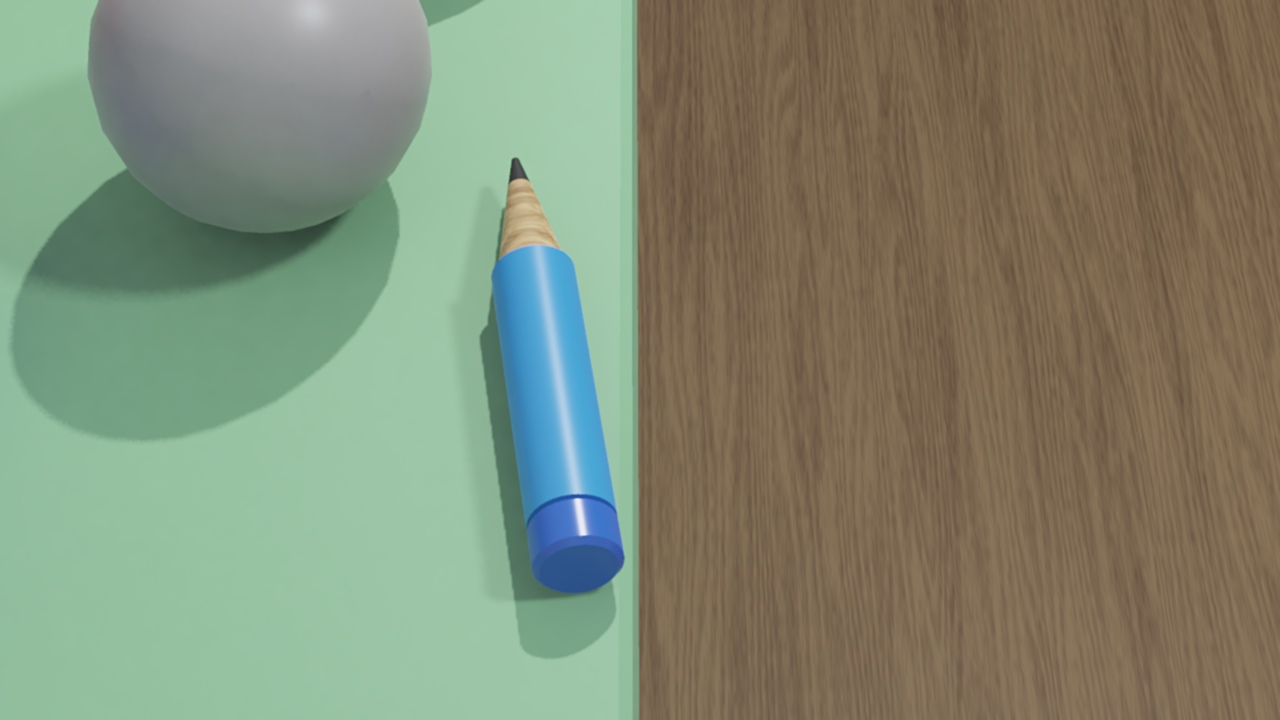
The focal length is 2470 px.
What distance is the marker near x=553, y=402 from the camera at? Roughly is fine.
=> The marker near x=553, y=402 has a depth from the camera of 380 mm.
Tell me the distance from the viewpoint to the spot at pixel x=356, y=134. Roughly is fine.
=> The spot at pixel x=356, y=134 has a depth from the camera of 394 mm.
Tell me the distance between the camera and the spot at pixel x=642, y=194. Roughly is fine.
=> The range from the camera to the spot at pixel x=642, y=194 is 1302 mm.
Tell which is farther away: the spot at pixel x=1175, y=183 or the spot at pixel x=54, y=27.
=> Comparing the spot at pixel x=1175, y=183 with the spot at pixel x=54, y=27, the object at greater depth is the spot at pixel x=1175, y=183.
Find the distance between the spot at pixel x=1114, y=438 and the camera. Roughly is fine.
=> In this image, the depth of the spot at pixel x=1114, y=438 is roughly 1183 mm.
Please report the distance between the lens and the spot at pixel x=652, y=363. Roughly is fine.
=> The camera is separated from the spot at pixel x=652, y=363 by 1225 mm.
